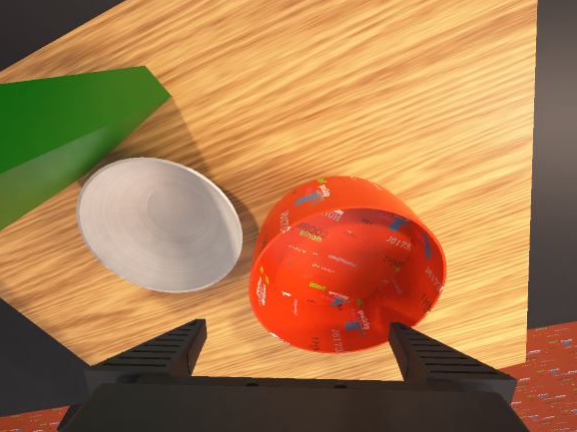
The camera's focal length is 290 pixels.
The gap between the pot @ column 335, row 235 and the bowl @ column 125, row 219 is 0.9 centimeters.
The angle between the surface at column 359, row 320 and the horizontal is 87 deg.
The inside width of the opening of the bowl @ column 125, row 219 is 10.0 centimeters.
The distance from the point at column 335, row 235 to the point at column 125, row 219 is 15.4 centimeters.
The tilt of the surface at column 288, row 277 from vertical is 90 deg.
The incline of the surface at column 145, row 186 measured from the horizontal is 38 deg.
